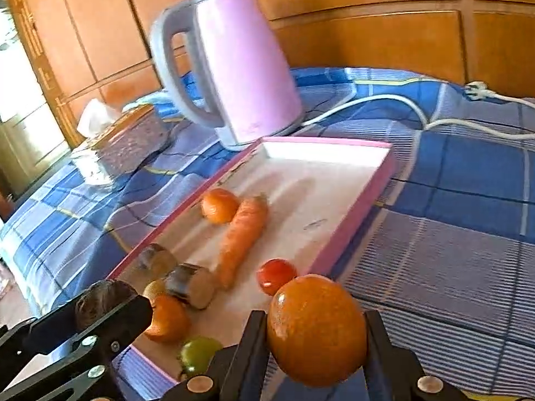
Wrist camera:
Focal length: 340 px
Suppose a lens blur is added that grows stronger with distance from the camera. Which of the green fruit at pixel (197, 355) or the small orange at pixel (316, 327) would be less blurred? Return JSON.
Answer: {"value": "the small orange"}
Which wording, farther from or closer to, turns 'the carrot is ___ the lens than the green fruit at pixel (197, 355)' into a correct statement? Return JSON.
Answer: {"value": "farther from"}
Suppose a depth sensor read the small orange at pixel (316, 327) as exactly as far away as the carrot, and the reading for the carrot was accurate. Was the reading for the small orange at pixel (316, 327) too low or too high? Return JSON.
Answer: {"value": "too high"}
